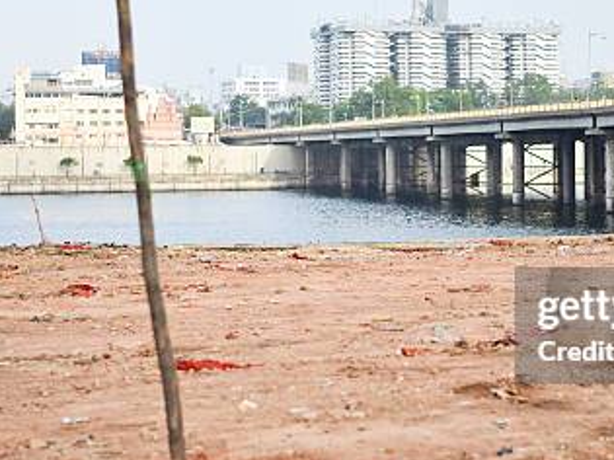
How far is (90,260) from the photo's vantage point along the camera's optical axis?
31.1 meters

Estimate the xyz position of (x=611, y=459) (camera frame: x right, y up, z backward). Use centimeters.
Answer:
(225, -170, -1038)

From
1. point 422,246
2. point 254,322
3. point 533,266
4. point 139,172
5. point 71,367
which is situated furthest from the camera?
point 422,246

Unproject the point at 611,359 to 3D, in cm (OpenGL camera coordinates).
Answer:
(318, -136, -1469)

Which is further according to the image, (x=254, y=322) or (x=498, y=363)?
(x=254, y=322)

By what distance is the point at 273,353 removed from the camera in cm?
1602

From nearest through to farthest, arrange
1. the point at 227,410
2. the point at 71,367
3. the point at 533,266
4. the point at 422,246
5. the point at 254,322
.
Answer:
the point at 227,410, the point at 71,367, the point at 254,322, the point at 533,266, the point at 422,246

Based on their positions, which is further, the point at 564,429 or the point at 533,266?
the point at 533,266

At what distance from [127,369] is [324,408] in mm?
3405

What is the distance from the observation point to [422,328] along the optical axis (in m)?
17.4

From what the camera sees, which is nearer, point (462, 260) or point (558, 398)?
point (558, 398)

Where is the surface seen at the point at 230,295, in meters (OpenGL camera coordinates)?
(-1.19, -1.03, -22.52)

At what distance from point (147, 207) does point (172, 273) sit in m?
17.2

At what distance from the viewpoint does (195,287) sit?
23961mm

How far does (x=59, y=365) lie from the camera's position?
15.7m

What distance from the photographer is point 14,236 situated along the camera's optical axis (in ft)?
222

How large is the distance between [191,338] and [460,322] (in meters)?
3.36

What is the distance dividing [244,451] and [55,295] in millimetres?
12882

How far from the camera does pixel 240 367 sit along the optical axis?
15077 mm

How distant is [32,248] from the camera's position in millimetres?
34737

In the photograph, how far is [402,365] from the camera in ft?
47.9

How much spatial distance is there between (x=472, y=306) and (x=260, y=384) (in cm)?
630

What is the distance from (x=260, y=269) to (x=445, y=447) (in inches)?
657
